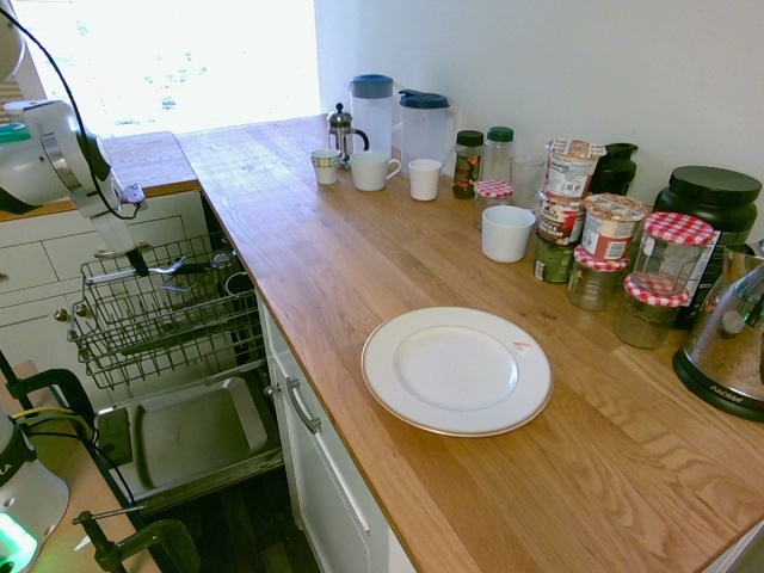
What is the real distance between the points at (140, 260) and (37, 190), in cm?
26.4
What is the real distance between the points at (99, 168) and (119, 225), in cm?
11.5
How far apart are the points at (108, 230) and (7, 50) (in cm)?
33.0
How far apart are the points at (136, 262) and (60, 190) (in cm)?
24.5
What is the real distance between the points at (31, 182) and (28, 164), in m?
0.03
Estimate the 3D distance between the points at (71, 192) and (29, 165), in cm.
6.6
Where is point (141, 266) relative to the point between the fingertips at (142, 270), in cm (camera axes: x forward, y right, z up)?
-1.7, 0.6, 0.7
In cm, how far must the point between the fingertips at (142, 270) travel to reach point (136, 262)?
3.4
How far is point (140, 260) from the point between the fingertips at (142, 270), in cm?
3.4
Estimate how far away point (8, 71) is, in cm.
55.2
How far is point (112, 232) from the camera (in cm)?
81.3
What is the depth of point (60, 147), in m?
0.70
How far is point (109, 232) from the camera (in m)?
0.81
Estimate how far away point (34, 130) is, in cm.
74.3
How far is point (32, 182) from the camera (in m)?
0.69
